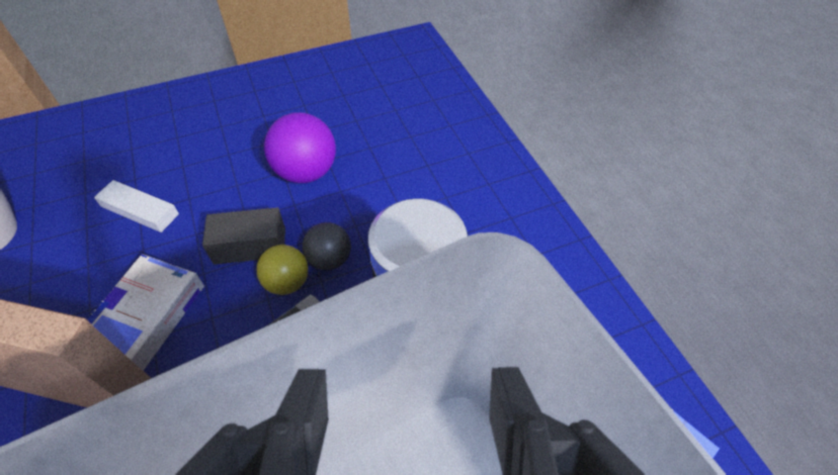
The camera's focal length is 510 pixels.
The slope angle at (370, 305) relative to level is 90°.
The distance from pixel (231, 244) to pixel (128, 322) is 9.9 centimeters.
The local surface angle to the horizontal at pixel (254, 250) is 90°.
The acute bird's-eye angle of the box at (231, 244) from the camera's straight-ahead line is 82°.
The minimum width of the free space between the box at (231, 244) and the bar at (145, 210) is 5.1 centimeters.
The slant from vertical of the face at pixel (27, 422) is 90°.
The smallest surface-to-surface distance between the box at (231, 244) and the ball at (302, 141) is 4.0 centimeters.
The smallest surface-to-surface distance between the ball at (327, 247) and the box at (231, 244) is 2.1 centimeters.
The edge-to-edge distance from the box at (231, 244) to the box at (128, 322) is 2.2 centimeters.
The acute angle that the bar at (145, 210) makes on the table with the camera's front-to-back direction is 66°.
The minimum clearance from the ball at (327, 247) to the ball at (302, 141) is 6.0 centimeters.
